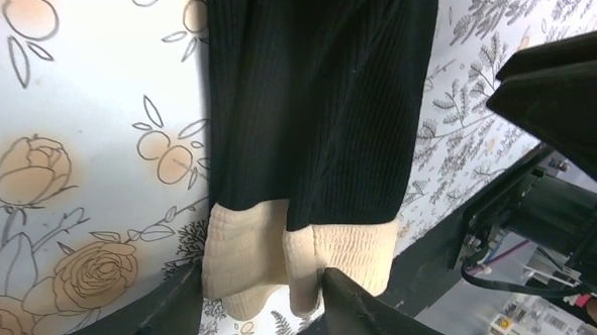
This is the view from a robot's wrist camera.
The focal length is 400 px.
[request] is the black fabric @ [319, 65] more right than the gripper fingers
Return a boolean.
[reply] True
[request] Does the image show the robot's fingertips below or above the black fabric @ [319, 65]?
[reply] Below.
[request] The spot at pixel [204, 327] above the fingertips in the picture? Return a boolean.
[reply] False.
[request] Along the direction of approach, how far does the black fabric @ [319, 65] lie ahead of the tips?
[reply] 3.2 centimeters.
